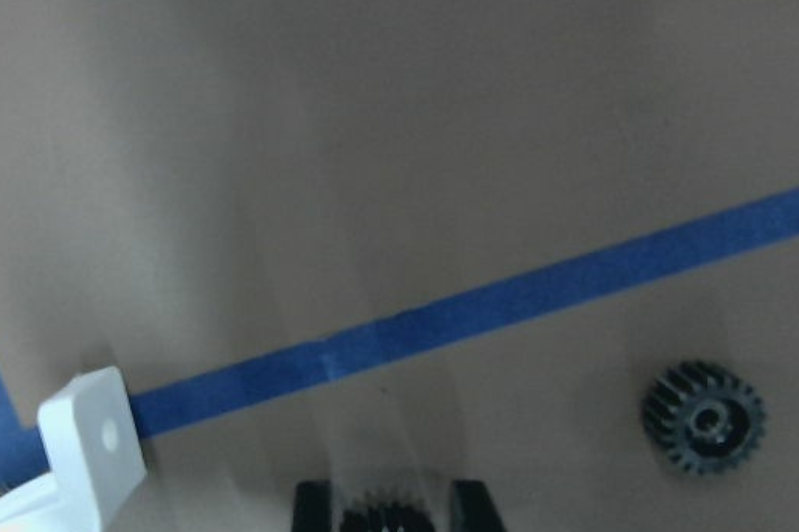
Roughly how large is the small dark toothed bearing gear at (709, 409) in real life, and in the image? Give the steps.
Physical span ≈ 2.1 cm
Opposite edges: (665, 454), (739, 380)
Span in pixels = √((739 − 665)² + (454 − 380)²) = 105 px
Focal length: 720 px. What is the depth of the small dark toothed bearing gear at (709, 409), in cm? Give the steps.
Distance from the camera = focal length × physical span / span in pixels = 720 × 2.1 / 105 = 14.4 cm
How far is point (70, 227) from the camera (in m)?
0.145
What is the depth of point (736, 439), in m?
0.148
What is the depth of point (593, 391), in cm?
15.4
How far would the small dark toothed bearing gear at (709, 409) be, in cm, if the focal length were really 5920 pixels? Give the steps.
Distance from the camera = focal length × physical span / span in pixels = 5920 × 2.1 / 105 = 118.4 cm
